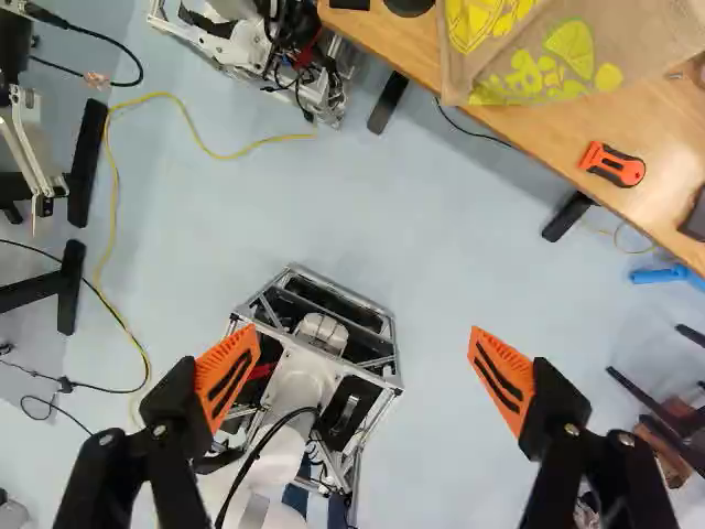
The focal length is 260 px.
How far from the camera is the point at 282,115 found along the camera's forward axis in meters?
1.069

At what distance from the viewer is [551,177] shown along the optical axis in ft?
3.601

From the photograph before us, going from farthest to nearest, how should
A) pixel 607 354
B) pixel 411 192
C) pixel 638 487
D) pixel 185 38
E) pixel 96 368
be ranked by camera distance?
pixel 96 368 > pixel 607 354 > pixel 411 192 > pixel 185 38 > pixel 638 487

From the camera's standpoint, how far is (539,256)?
120.1 cm

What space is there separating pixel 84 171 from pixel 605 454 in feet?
5.754

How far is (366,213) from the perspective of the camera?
1177 millimetres

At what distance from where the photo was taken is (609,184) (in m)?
0.448

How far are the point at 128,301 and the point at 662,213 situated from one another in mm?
2015

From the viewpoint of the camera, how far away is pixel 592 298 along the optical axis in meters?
1.251

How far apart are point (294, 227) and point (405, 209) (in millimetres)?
511

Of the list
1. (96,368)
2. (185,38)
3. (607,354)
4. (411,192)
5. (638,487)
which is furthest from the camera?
(96,368)

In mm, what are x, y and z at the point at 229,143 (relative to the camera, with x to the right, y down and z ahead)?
(-566, -555, 1111)

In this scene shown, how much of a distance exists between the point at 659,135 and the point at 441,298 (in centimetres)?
94.2

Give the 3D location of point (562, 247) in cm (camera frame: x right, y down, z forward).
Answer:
(90.1, -12.3, 118.4)

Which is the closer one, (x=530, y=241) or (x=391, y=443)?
(x=530, y=241)

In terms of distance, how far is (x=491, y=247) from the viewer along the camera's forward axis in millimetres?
1198

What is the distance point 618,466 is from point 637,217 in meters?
0.573

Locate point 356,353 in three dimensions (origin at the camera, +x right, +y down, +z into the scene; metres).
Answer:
(-0.023, 0.279, 0.934)

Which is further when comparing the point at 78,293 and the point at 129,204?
the point at 78,293

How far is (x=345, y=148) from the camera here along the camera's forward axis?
109.8 cm

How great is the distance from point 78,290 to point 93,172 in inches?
25.69

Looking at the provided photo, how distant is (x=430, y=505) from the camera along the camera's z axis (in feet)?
5.691

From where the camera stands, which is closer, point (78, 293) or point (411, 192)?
point (411, 192)
